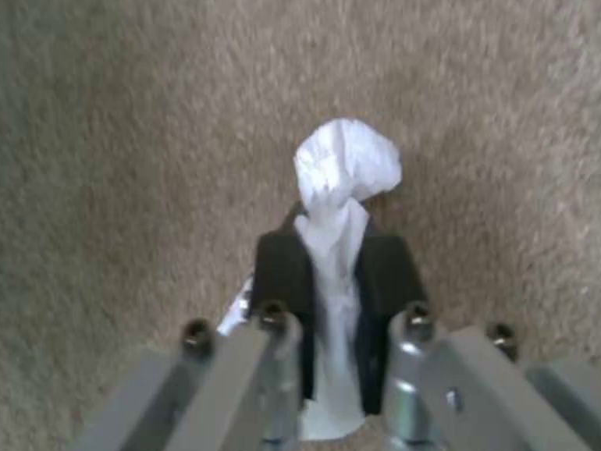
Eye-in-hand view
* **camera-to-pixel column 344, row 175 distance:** 117 mm
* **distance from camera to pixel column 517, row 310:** 129 mm
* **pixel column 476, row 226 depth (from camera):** 128 mm
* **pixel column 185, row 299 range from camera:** 141 mm
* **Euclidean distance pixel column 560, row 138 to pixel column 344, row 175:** 71 mm
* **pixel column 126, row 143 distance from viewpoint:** 138 mm
